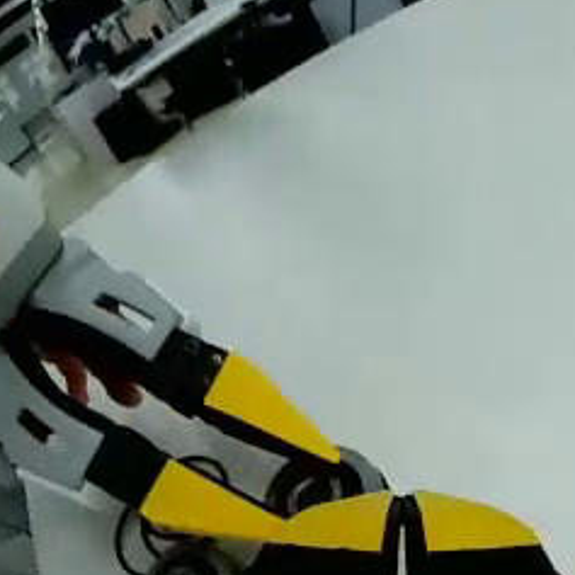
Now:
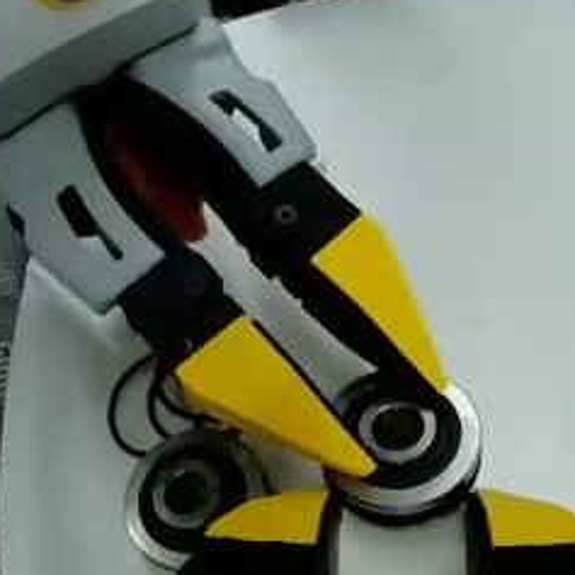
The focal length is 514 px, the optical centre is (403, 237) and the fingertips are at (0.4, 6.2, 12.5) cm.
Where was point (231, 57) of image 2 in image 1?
[98, 260]
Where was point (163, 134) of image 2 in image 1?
[73, 340]
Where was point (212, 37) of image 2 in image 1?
[78, 252]
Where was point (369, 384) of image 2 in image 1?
[289, 471]
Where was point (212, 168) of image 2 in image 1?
[115, 355]
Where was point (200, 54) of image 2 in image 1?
[73, 269]
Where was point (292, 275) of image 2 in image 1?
[202, 413]
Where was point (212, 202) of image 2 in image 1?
[132, 372]
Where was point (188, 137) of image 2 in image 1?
[88, 337]
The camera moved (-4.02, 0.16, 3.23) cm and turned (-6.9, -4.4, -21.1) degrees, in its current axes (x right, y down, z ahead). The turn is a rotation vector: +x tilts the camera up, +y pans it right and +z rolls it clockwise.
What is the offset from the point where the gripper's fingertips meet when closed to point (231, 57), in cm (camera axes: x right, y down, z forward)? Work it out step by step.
Same point in image 1: (98, 260)
Lens distortion: too large to triangulate
Depth ≈ 13.6 cm
Right of the camera ≈ -5.0 cm
Down from the camera ≈ -5.2 cm
From the fingertips = (right, down, depth) - fingertips = (-5.0, -5.2, 13.6) - (0.4, 6.2, 12.5) = (-5.4, -11.4, 1.1) cm
Between the fingers? no
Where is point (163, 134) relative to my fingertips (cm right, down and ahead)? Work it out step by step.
Same point in image 1: (73, 340)
Lens distortion: too large to triangulate
Depth ≈ 13.3 cm
Right of the camera ≈ -6.8 cm
Down from the camera ≈ -2.9 cm
From the fingertips = (right, down, depth) - fingertips = (-6.8, -2.9, 13.3) - (0.4, 6.2, 12.5) = (-7.2, -9.1, 0.8) cm
Between the fingers? no
